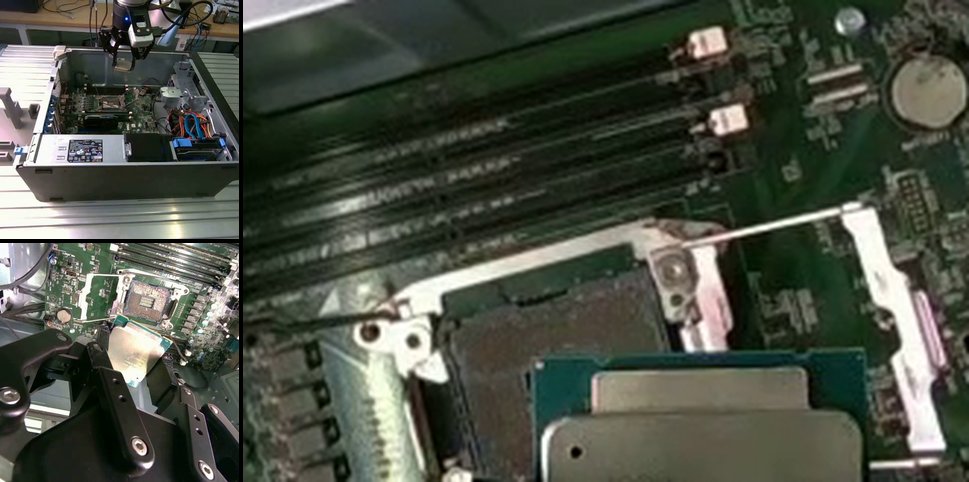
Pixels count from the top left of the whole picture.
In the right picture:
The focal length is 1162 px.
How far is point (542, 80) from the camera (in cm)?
31.3
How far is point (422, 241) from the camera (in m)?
0.310
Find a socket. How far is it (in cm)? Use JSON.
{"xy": [532, 334], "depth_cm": 30.5}
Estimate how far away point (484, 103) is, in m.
0.313
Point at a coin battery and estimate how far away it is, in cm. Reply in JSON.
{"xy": [929, 88], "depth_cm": 30.7}
